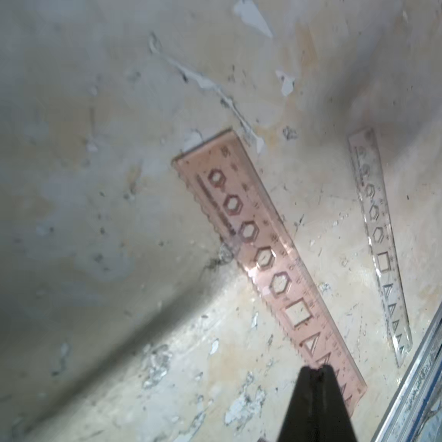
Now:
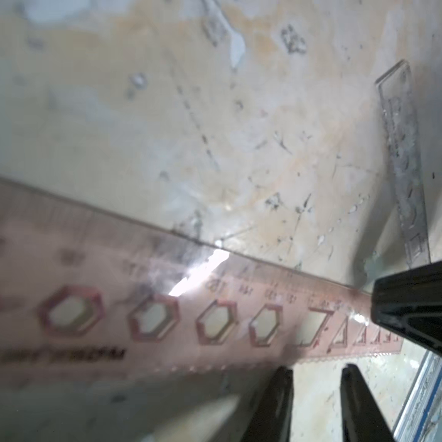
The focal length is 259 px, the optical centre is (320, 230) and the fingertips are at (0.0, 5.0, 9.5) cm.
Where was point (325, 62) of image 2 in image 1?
[310, 139]
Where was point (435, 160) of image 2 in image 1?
[408, 184]
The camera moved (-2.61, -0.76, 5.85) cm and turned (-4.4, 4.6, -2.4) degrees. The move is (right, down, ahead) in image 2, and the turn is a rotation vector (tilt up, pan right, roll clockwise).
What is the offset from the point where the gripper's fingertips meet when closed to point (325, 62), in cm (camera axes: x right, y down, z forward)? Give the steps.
Same point in image 1: (310, 139)
Lens distortion: small
Corrected for the turn = (310, 139) rotated by (4.4, -4.6, 2.4) degrees = (293, 115)
Parallax in y = 115 − 62 = 53 px
Pixels from centre = 115 − 230 = -115 px
Depth = (focal length × move down − pixels from centre × move ahead) / parallax = (259 × (-0.76) − (-115) × 5.85) / 53 = (-196.84 − (-672.75)) / 53 = 475.91 / 53 = 9.0 cm
Right of the camera ≈ 0.2 cm
Down from the camera ≈ -5.5 cm
Offset = (right, down, depth) − fingertips = (0.2, -5.5, 9.0) − (0.0, 5.0, 9.5) = (0.2, -10.5, -0.5) cm
Between the fingers? no
